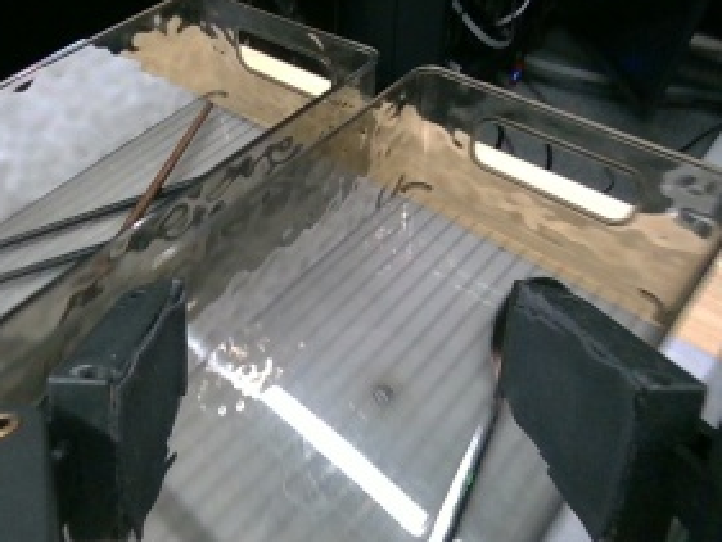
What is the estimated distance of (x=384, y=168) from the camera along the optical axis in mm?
314

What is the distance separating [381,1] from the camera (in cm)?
128.4

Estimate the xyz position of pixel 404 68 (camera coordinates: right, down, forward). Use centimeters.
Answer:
(10.1, -49.2, 137.7)

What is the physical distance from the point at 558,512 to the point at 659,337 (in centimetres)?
10.0

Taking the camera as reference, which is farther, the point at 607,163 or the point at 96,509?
the point at 607,163

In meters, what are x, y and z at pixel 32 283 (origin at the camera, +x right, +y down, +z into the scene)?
(-0.181, 0.007, 0.287)

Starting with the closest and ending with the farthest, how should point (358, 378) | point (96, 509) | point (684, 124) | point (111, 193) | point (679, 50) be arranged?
point (96, 509), point (358, 378), point (111, 193), point (679, 50), point (684, 124)

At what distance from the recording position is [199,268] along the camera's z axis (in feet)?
0.818

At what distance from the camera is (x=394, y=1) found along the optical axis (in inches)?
49.97

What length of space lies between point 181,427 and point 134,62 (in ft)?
0.783

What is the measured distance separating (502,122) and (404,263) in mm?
84

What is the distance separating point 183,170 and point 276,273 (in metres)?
0.111

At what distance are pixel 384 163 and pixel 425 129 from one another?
2.8 centimetres

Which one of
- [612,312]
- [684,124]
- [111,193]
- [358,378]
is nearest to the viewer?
[358,378]

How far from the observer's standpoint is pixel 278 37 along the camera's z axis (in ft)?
1.090

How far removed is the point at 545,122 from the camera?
26.7 centimetres

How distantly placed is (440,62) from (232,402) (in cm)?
123.2

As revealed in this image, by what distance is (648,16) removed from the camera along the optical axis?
1275 millimetres

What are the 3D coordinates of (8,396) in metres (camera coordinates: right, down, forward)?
(-0.118, 0.042, 0.174)

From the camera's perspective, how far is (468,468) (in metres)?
0.228

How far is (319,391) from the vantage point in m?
0.249

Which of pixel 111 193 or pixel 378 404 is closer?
pixel 378 404

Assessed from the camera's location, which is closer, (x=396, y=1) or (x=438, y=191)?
(x=438, y=191)
